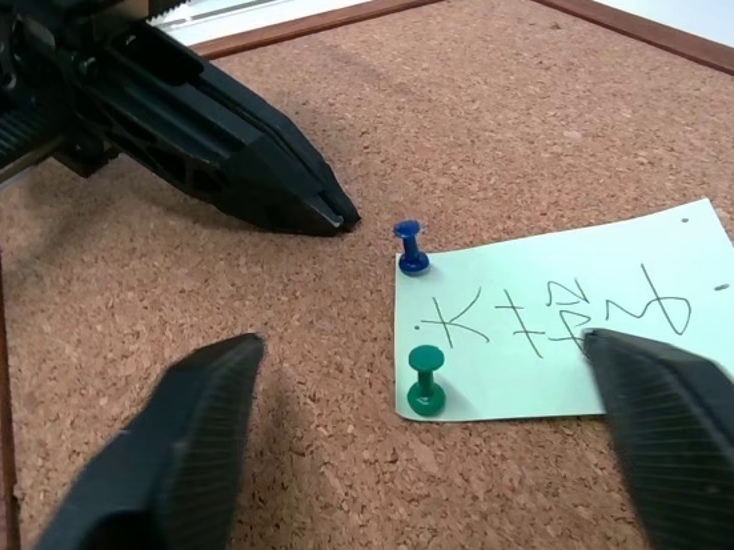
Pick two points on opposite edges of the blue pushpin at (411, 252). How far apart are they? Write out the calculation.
Actual size ~ 1.4 cm
Edges: (404, 220), (416, 273)
Size in the image = sqrt((416 - 404)**2 + (273 - 220)**2) = 54 px
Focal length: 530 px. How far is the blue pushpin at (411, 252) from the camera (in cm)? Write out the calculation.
Depth = focal length * actual size / size in the image = 530 * 1.4 / 54 = 13.7 cm
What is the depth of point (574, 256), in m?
0.14
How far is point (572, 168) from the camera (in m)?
0.16
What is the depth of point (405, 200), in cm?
15.5
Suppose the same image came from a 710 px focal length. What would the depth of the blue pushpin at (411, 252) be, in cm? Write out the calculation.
Depth = focal length * actual size / size in the image = 710 * 1.4 / 54 = 18.4 cm
